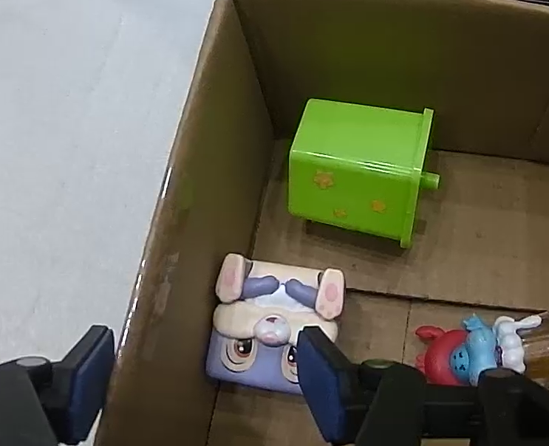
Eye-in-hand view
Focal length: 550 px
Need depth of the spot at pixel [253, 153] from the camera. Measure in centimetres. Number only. 21.9
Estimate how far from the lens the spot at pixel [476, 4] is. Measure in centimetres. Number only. 15.9
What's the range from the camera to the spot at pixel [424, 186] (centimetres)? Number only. 20.1
